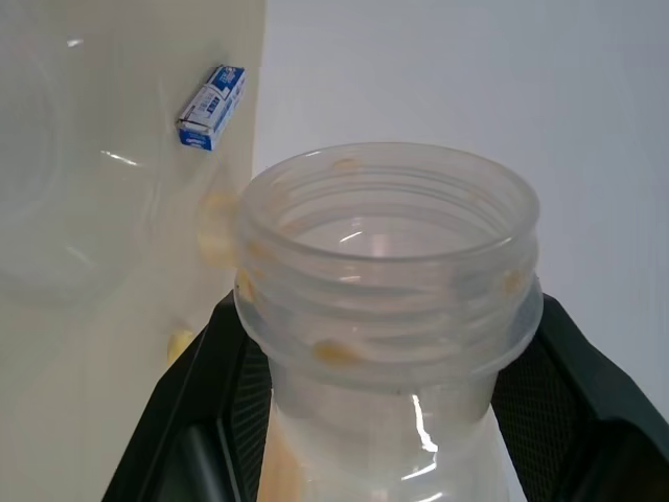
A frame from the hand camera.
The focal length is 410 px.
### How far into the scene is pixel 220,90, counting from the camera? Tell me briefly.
Around 450 millimetres.

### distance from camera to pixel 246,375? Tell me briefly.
Somewhere near 65 millimetres.

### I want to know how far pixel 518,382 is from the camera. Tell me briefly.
Somewhere near 72 millimetres.

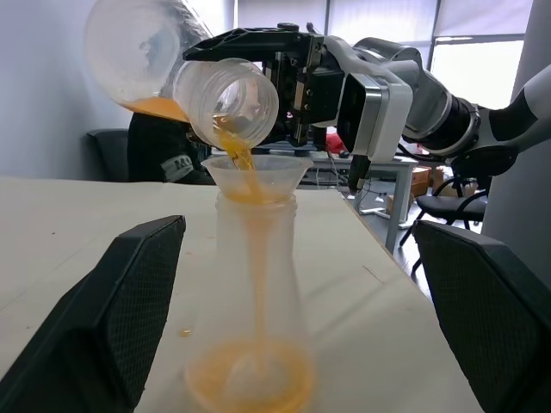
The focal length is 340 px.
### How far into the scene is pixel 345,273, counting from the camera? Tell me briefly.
Around 364 millimetres.

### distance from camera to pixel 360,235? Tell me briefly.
Somewhere near 476 millimetres.

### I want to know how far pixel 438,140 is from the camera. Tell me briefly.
Somewhere near 331 millimetres.

